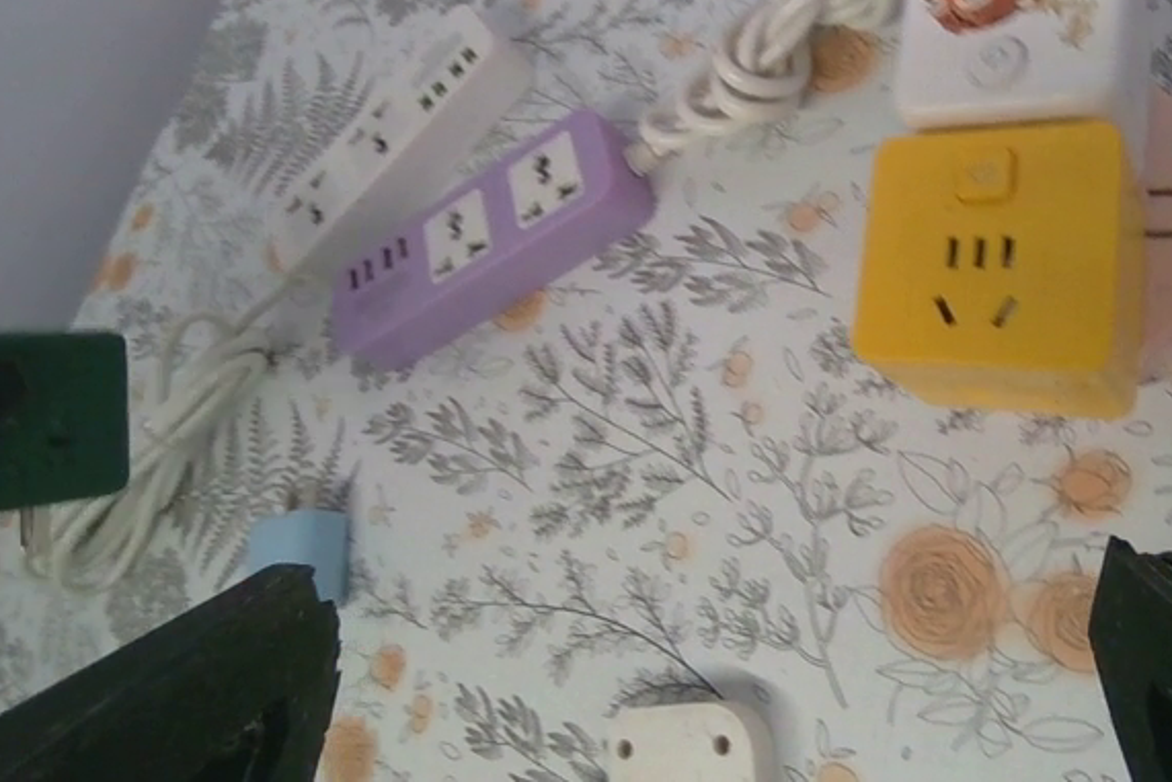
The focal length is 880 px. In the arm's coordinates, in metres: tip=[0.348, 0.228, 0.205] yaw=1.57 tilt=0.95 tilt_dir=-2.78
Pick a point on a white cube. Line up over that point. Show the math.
White cube: at (1017, 19)
Going straight down, the gripper lands at: (1044, 663)
Offset right in the picture ≈ 0.031 m, ignoring height (the point only appears left of the landing spot because of the viewpoint)
Offset up in the picture ≈ 0.145 m
Picture right, in the arm's axes = (cos(yaw), sin(yaw)) = (cos(1.57), sin(1.57)) = (0.001, 1.000)
Picture up, in the arm's axes = (-sin(yaw), cos(yaw)) = (-1.000, 0.001)
Move = offset right × picture right + offset up × picture up = 0.031 × (0.001, 1.000) + 0.145 × (-1.000, 0.001) = (-0.145, 0.031) m
Target = tip + move = (0.348, 0.228) + (-0.145, 0.031) = (0.203, 0.259) m
Distance to move = √((-0.145)² + 0.031²) = 0.148 m
Already lined up (within 0.02 m)? 0.148 ≥ 0.02, so no
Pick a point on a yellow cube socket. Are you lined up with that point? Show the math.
Yellow cube socket: at (1000, 265)
Going straight down, the gripper lands at: (1044, 663)
Offset right in the picture ≈ 0.018 m, ignoring height (the point only appears left of the landing spot because of the viewpoint)
Offset up in the picture ≈ 0.081 m
Picture right, in the arm's axes = (cos(yaw), sin(yaw)) = (cos(1.57), sin(1.57)) = (0.001, 1.000)
Picture up, in the arm's axes = (-sin(yaw), cos(yaw)) = (-1.000, 0.001)
Move = offset right × picture right + offset up × picture up = 0.018 × (0.001, 1.000) + 0.081 × (-1.000, 0.001) = (-0.081, 0.018) m
Target = tip + move = (0.348, 0.228) + (-0.081, 0.018) = (0.267, 0.246) m
Distance to move = √((-0.081)² + 0.018²) = 0.083 m
Lined up (within 0.02 m)? 0.083 ≥ 0.02, so no
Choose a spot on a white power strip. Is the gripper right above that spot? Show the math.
White power strip: at (384, 136)
Going straight down, the gripper lands at: (1044, 663)
Offset right in the picture ≈ -0.270 m
Offset up in the picture ≈ 0.242 m
Picture right, in the arm's axes = (cos(yaw), sin(yaw)) = (cos(1.57), sin(1.57)) = (0.001, 1.000)
Picture up, in the arm's axes = (-sin(yaw), cos(yaw)) = (-1.000, 0.001)
Move = offset right × picture right + offset up × picture up = -0.270 × (0.001, 1.000) + 0.242 × (-1.000, 0.001) = (-0.242, -0.270) m
Target = tip + move = (0.348, 0.228) + (-0.242, -0.270) = (0.106, -0.042) m
Distance to move = √((-0.242)² + (-0.270)²) = 0.363 m
Lined up (within 0.02 m)? 0.363 ≥ 0.02, so no
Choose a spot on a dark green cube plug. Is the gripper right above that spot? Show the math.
Dark green cube plug: at (9, 419)
Going straight down, the gripper lands at: (1044, 663)
Offset right in the picture ≈ -0.271 m
Offset up in the picture ≈ 0.067 m
Picture right, in the arm's axes = (cos(yaw), sin(yaw)) = (cos(1.57), sin(1.57)) = (0.001, 1.000)
Picture up, in the arm's axes = (-sin(yaw), cos(yaw)) = (-1.000, 0.001)
Move = offset right × picture right + offset up × picture up = -0.271 × (0.001, 1.000) + 0.067 × (-1.000, 0.001) = (-0.067, -0.271) m
Target = tip + move = (0.348, 0.228) + (-0.067, -0.271) = (0.281, -0.043) m
Distance to move = √((-0.067)² + (-0.271)²) = 0.279 m
Lined up (within 0.02 m)? 0.279 ≥ 0.02, so no
